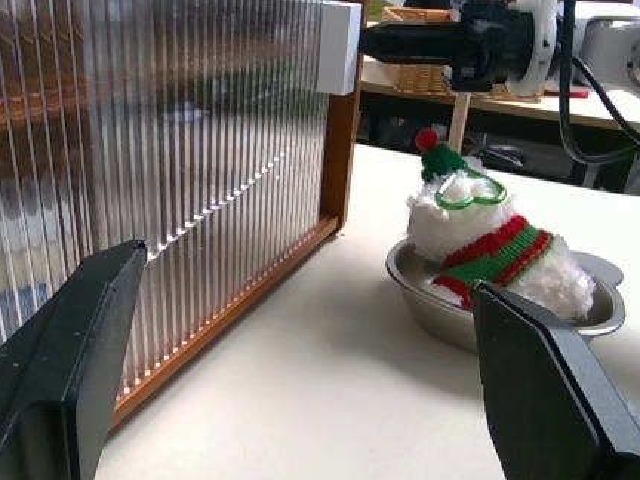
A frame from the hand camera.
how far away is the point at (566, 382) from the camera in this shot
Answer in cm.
roughly 8.0 centimeters

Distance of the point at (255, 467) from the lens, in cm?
roughly 25.8 centimeters

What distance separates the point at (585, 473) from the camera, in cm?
roughly 7.4 centimeters

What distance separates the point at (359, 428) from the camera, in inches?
roughly 11.6 inches

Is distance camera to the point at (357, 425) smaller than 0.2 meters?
no

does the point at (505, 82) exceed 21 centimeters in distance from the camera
yes

